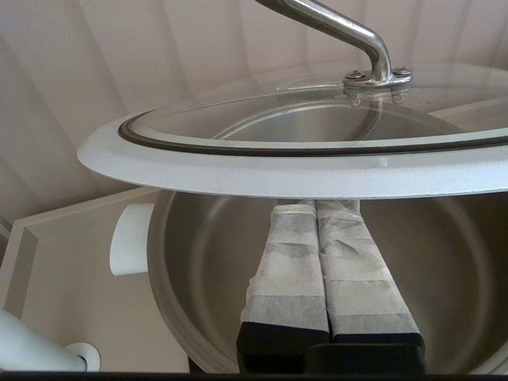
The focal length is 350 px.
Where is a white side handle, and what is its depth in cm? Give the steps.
Location: (130, 236)
Endpoints: (127, 274), (134, 204)
Apparent size = sqrt((134 - 127)^2 + (274 - 204)^2) = 70 px
True size: about 6.6 cm
Depth = focal length * true size / apparent size = 350 * 6.6 / 70 = 33.0 cm
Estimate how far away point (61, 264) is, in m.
0.407
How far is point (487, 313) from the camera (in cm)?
27.3
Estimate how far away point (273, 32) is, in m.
0.418
